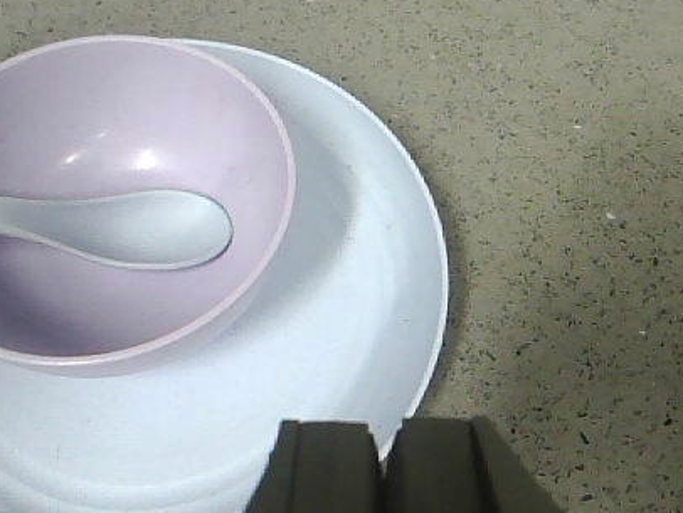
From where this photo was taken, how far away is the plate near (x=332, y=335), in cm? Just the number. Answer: 31.5
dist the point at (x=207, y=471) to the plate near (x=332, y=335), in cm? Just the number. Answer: 6.6
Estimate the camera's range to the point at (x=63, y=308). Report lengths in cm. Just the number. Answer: 31.3
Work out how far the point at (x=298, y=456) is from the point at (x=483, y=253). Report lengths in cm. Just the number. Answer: 24.6
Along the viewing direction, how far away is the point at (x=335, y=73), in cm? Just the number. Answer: 39.0
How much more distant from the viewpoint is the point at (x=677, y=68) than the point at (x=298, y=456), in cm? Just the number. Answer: 28.9
